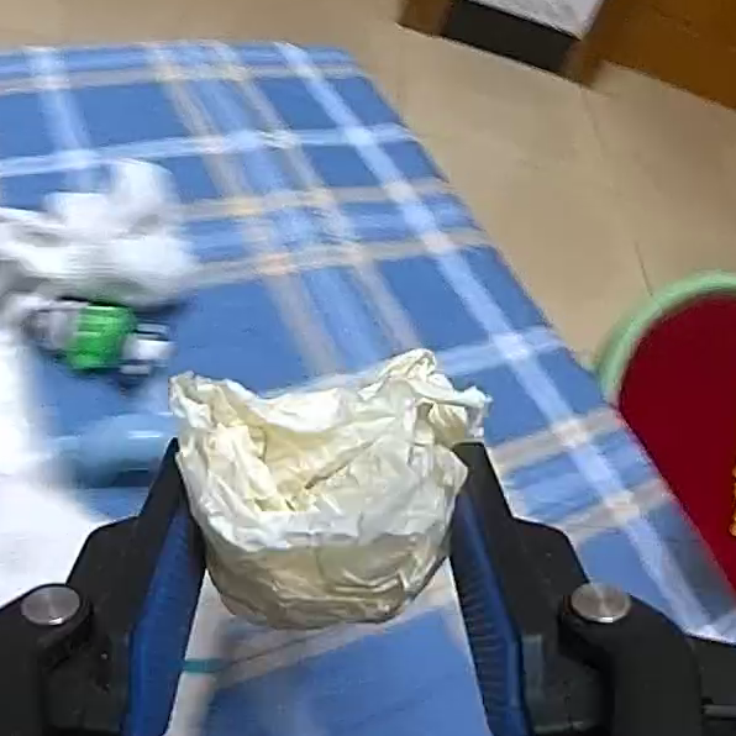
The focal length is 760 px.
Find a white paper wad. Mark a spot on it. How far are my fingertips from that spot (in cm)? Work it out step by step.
Where the fingertips would meet: at (335, 463), depth ≈ 13.1 cm
White paper wad: at (321, 499), depth ≈ 9.8 cm
Forward = object depth - fingertip depth = 9.8 - 13.1 = -3.3 cm
Right of the fingertips ≈ -0.2 cm
Down from the fingertips ≈ -0.3 cm
Distance = √(forward² + right² + down²) = √((-3.3)² + (-0.2)² + (-0.3)²) = 3.3 cm
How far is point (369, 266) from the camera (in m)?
0.335
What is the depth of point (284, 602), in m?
0.099
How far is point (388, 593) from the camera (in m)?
0.102
